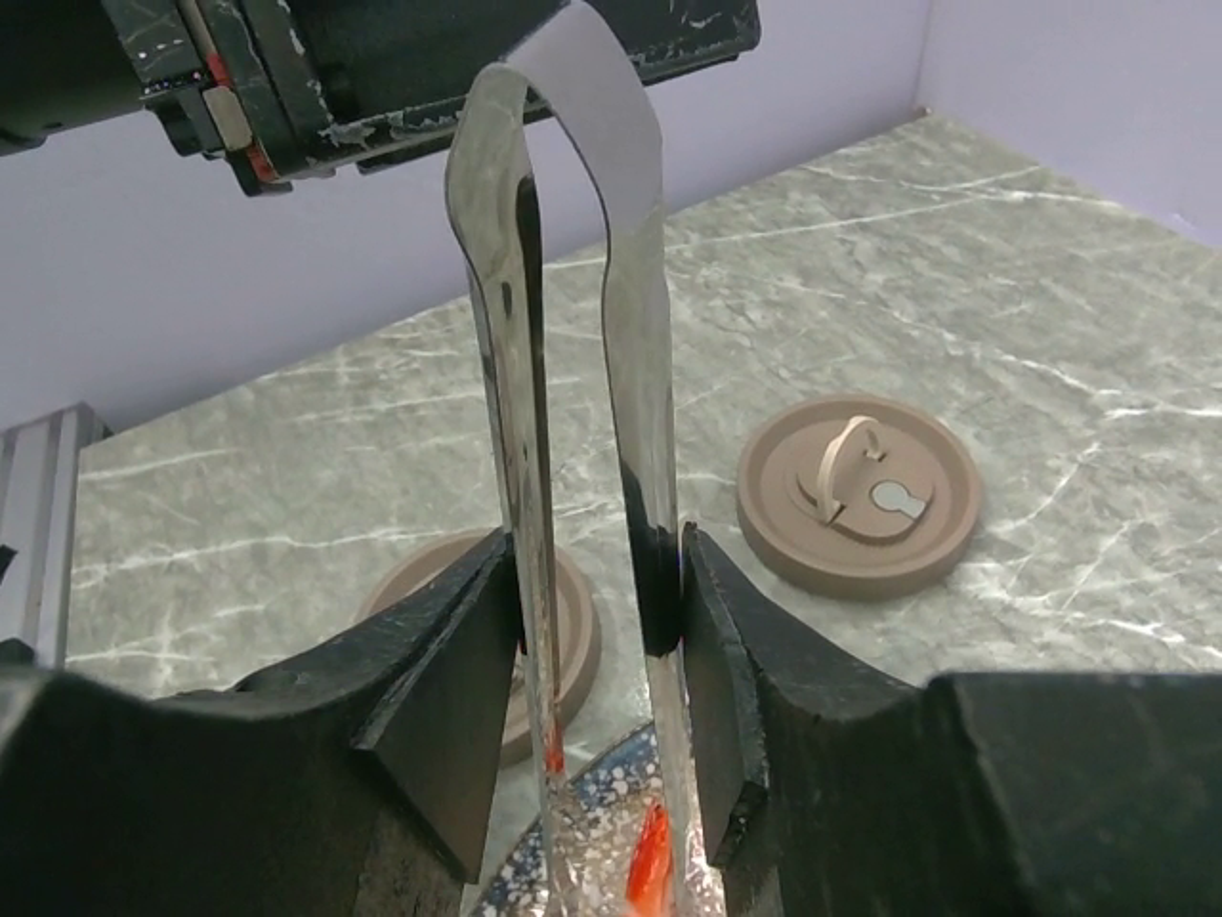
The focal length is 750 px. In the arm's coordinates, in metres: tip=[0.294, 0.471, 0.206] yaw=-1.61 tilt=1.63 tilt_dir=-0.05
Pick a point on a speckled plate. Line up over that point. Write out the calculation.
Speckled plate: at (617, 788)
Spot straight below the gripper: (598, 547)
Error right in the picture ≈ -0.024 m (as if seen from straight overhead; perspective puts the point's pixel right of the landing spot)
Error up in the picture ≈ 0.015 m (as if seen from straight overhead; perspective puts the point's pixel below the landing spot)
Picture right, in the arm's axes = (cos(yaw), sin(yaw)) = (cos(-1.61), sin(-1.61)) = (-0.039, -0.999)
Picture up, in the arm's axes = (-sin(yaw), cos(yaw)) = (0.999, -0.039)
Move = error right * picture right + error up * picture up = -0.024 * (-0.039, -0.999) + 0.015 * (0.999, -0.039) = (0.016, 0.023) m
Target = tip + move = (0.294, 0.471) + (0.016, 0.023) = (0.310, 0.494) m
Length of the move = sqrt(0.016^2 + 0.023^2) = 0.028 m
Already lined up (within 0.02 m)? 0.028 >= 0.02, so no
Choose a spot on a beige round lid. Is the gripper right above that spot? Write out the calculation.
Beige round lid: at (860, 491)
Spot straight below the gripper: (598, 547)
Error right in the picture ≈ 0.093 m
Error up in the picture ≈ 0.147 m
Picture right, in the arm's axes = (cos(yaw), sin(yaw)) = (cos(-1.61), sin(-1.61)) = (-0.039, -0.999)
Picture up, in the arm's axes = (-sin(yaw), cos(yaw)) = (0.999, -0.039)
Move = error right * picture right + error up * picture up = 0.093 * (-0.039, -0.999) + 0.147 * (0.999, -0.039) = (0.143, -0.099) m
Target = tip + move = (0.294, 0.471) + (0.143, -0.099) = (0.437, 0.372) m
Length of the move = sqrt(0.143^2 + (-0.099)^2) = 0.174 m
Lined up (within 0.02 m)? 0.174 >= 0.02, so no
